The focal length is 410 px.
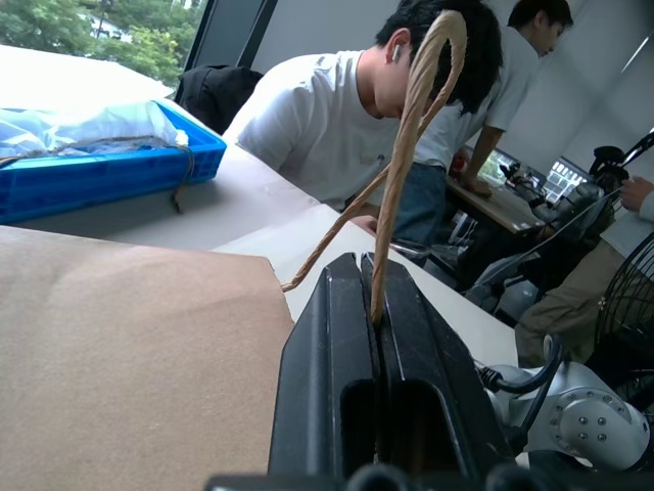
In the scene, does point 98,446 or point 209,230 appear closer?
point 98,446

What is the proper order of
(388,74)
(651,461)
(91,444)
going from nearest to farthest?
(91,444)
(651,461)
(388,74)

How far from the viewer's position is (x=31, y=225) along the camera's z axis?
1.054 feet

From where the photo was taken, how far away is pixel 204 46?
3.961 feet

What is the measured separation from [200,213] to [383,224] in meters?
0.429

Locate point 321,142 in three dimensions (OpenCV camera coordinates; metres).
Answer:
(-0.013, -0.221, 0.861)

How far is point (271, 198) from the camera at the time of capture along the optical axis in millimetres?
608

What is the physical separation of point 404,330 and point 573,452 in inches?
11.53

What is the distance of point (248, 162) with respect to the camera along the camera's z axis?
69.9 cm

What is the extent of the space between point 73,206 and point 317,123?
0.563 meters

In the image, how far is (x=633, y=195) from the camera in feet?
3.487

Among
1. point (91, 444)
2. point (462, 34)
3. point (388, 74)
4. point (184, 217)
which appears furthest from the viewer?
point (388, 74)

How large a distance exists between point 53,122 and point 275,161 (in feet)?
1.719

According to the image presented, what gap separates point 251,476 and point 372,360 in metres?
0.024

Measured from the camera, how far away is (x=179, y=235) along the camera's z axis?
41.4 centimetres

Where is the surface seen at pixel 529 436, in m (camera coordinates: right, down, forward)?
(0.143, 0.135, 0.280)

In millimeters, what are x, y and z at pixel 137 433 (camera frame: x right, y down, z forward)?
(-76, 76, 159)

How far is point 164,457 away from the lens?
15.8 centimetres

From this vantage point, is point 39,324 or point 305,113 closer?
point 39,324

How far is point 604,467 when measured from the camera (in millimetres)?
267

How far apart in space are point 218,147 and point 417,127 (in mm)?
496

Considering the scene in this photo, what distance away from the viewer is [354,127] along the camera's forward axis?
86.0 centimetres

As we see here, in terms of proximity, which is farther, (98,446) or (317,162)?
(317,162)
